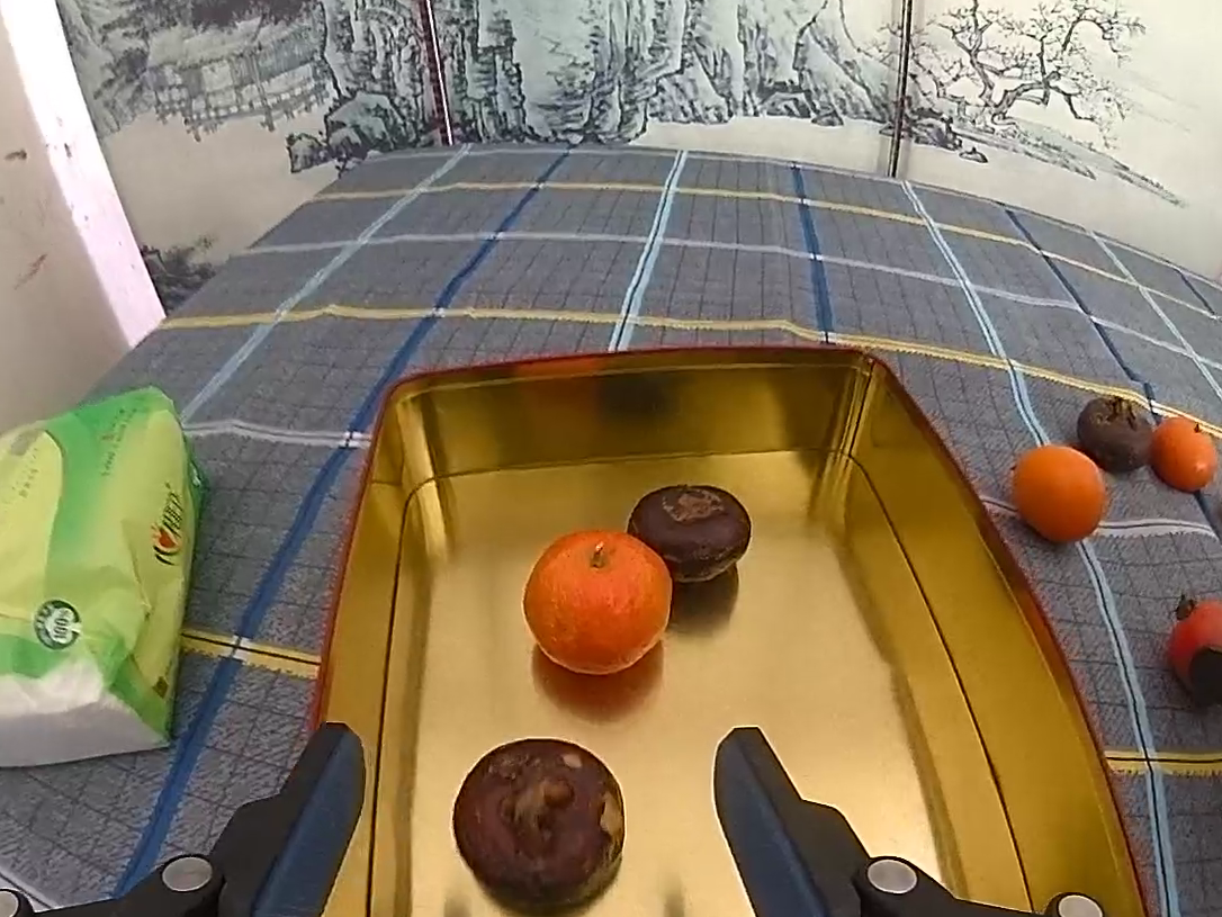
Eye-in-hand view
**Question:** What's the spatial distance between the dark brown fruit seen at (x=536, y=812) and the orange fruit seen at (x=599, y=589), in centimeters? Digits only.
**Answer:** 6.2

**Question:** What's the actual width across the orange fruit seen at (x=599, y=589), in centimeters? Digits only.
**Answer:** 4.0

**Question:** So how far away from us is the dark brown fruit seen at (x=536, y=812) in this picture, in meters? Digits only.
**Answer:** 0.149

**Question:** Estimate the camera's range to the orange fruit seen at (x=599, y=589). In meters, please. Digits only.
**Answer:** 0.182

